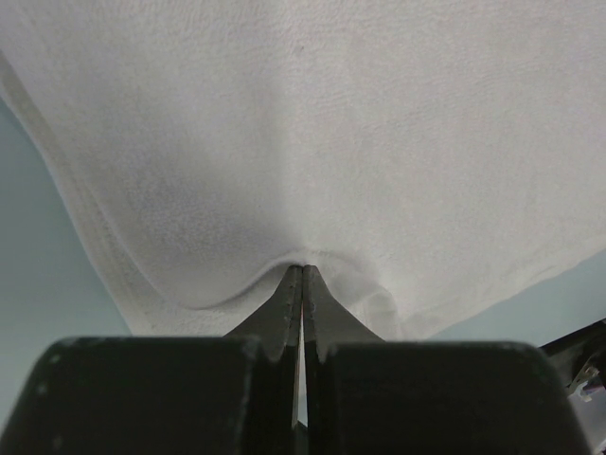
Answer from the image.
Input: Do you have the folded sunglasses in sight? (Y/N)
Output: N
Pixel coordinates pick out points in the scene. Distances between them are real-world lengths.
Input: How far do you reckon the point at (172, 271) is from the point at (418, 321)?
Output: Approx. 5.7 in
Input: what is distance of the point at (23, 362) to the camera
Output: Approx. 5.4 in
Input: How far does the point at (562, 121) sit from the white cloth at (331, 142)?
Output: Approx. 4.8 in
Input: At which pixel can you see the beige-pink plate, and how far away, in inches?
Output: Not in this picture
